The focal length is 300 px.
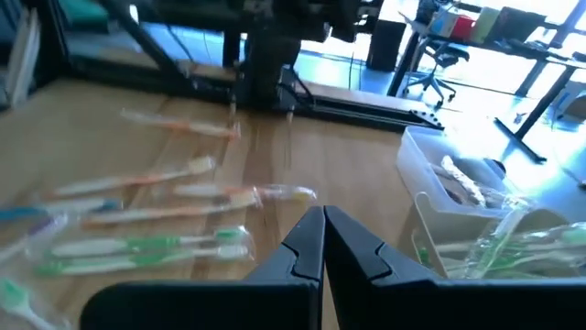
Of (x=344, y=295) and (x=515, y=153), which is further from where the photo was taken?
(x=515, y=153)

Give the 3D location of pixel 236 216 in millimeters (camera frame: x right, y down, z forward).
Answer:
(-73, 62, 354)

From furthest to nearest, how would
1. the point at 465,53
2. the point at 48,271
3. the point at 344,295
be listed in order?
the point at 465,53, the point at 48,271, the point at 344,295

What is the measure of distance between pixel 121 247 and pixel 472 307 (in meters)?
0.329

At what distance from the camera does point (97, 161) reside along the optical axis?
37.8 cm

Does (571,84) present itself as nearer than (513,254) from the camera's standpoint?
No

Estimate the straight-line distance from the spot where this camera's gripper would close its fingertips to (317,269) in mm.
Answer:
48

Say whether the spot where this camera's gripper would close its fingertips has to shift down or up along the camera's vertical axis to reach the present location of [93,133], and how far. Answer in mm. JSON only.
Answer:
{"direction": "up", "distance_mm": 63}

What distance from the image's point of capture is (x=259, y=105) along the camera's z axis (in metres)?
0.552

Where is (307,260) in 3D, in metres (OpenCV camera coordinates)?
(0.002, 0.021, 0.065)

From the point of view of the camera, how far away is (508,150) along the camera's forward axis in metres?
2.536

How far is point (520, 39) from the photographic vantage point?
2.107 metres

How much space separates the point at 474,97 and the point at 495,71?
46.5 centimetres

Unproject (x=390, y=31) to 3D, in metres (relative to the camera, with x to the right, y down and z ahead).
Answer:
(0.981, -1.415, 3.152)

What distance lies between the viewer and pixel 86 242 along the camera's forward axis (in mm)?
288

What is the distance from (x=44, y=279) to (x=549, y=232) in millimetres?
502

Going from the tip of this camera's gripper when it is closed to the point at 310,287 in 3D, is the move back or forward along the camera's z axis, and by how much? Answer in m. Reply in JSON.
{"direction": "back", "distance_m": 0.073}

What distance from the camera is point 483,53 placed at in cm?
341.0

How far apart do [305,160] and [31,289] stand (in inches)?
13.48

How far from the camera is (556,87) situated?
2.416m

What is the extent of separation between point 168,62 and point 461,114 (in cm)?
309.9

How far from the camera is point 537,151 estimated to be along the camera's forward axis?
2592 mm

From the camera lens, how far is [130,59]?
59.3cm

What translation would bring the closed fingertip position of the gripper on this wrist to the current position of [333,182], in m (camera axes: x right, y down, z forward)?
(0.042, 0.009, 0.331)

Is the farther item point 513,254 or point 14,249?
point 513,254

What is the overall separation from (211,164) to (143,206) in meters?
0.109

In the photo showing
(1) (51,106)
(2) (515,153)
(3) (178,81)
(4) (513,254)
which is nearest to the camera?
(4) (513,254)
